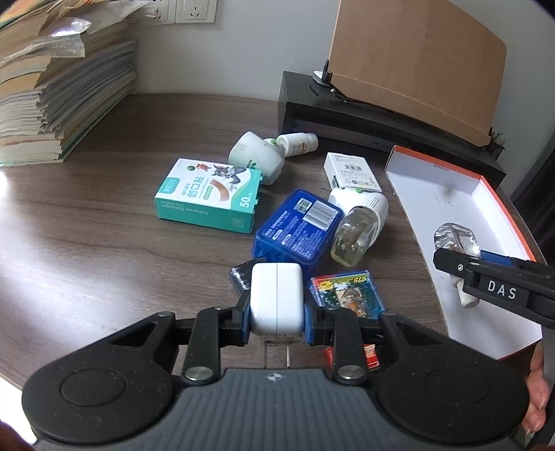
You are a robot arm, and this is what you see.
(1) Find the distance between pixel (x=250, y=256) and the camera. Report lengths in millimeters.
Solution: From the lens, pixel (x=250, y=256) is about 243 millimeters away.
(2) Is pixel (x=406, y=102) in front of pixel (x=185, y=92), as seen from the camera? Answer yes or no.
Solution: Yes
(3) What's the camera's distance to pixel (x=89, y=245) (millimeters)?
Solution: The camera is separated from pixel (x=89, y=245) by 215 millimeters.
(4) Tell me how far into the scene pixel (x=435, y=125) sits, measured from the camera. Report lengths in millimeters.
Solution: Looking through the camera, pixel (x=435, y=125) is about 382 millimeters away.
